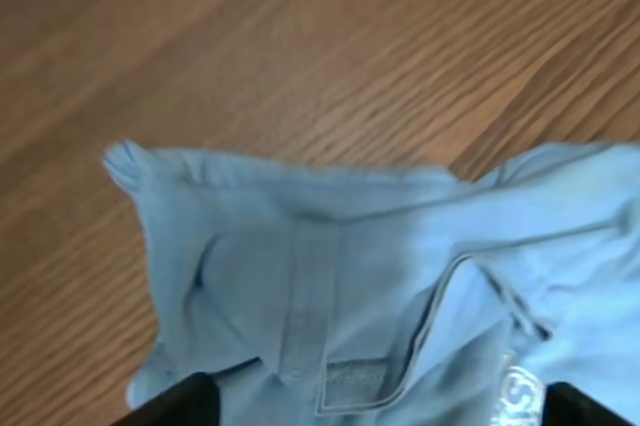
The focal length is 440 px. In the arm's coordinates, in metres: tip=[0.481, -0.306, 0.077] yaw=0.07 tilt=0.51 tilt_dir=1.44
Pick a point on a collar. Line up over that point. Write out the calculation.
Collar: at (356, 323)
Spot straight below the gripper: (360, 341)
Offset right in the image ≈ -0.002 m
Offset up in the image ≈ 0.006 m
Image right, in the arm's axes = (cos(yaw), sin(yaw)) = (cos(0.07), sin(0.07)) = (0.998, 0.070)
Image up, in the arm's axes = (-sin(yaw), cos(yaw)) = (-0.070, 0.998)
Move = offset right × image right + offset up × image up = -0.002 × (0.998, 0.070) + 0.006 × (-0.070, 0.998) = (-0.002, 0.006) m
Goal = tip + move = (0.481, -0.306) + (-0.002, 0.006) = (0.479, -0.300) m
Distance to move = √((-0.002)² + 0.006²) = 0.006 m
Lined up before moving (within 0.02 m)? 0.006 < 0.02, so yes
